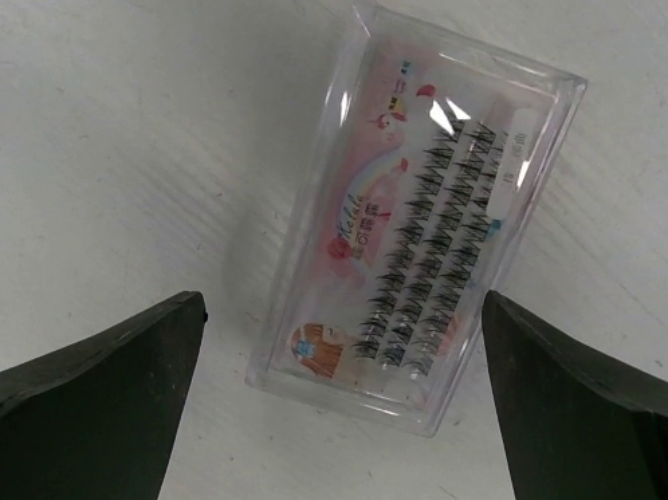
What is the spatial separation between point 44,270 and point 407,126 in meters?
0.124

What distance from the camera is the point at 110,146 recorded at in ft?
0.518

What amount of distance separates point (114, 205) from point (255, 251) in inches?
1.77

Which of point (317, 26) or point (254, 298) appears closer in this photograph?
point (317, 26)

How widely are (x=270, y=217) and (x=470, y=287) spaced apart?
65 mm

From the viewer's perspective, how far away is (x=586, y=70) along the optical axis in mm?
139

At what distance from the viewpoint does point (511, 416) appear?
0.394ft

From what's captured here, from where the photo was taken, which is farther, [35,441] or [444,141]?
[444,141]

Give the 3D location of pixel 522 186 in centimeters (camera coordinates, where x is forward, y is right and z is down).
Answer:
(15.1, 5.5, -1.8)

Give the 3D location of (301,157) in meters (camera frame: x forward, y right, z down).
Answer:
(0.154, -0.009, -0.027)

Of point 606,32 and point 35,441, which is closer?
point 35,441

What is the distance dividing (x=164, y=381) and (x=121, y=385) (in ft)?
0.072

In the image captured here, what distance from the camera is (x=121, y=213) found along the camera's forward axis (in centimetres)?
16.5

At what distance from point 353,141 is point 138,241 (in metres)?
0.074

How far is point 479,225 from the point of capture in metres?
0.156

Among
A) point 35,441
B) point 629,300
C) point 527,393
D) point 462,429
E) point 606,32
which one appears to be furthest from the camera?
point 462,429

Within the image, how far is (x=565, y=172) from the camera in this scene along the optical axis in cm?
14.8

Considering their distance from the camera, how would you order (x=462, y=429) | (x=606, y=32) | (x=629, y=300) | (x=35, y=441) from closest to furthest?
(x=35, y=441), (x=606, y=32), (x=629, y=300), (x=462, y=429)

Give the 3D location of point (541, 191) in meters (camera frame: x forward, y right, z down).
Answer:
(0.151, 0.061, -0.017)

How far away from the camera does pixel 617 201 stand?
5.89 inches

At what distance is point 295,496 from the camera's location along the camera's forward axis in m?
0.195

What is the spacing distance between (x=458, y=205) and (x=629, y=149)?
0.167 ft

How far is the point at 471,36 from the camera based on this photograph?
0.139 meters
